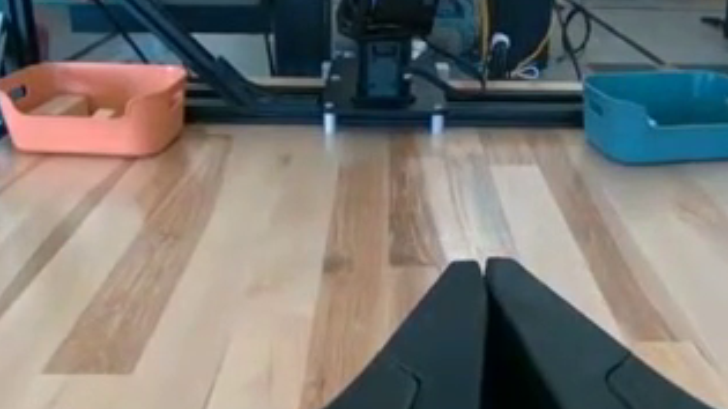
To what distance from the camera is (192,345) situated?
413 millimetres

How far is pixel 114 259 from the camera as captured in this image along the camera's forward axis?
0.499 m

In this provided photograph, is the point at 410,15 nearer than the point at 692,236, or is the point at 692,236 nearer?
the point at 692,236

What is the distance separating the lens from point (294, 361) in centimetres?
39.8

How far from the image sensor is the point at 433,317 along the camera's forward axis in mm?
84

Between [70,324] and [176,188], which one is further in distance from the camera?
[176,188]

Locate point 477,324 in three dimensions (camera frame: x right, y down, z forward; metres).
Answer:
(0.012, 0.013, 0.081)

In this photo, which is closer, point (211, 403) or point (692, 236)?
point (211, 403)

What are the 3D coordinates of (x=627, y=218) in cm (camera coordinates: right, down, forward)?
(19.7, 1.0, 54.7)

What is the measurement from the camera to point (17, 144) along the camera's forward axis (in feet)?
2.232

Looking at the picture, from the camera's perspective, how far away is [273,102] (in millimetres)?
757

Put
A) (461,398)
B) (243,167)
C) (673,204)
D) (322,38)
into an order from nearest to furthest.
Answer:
(461,398) → (673,204) → (243,167) → (322,38)

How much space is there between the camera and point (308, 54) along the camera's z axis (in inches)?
46.70

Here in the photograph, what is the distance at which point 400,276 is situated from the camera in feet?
1.557

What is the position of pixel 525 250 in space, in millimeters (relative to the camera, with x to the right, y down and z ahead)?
(110, 31, 504)

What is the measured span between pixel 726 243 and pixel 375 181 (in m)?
0.270

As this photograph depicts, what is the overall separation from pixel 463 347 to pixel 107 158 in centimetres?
64.1

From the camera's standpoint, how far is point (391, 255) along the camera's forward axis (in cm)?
50.0

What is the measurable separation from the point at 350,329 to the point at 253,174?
0.806 feet

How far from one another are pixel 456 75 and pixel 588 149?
0.211 m

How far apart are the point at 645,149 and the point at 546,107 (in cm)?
13.8

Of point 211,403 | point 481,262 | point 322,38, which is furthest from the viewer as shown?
point 322,38

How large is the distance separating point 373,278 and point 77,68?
1.445 ft
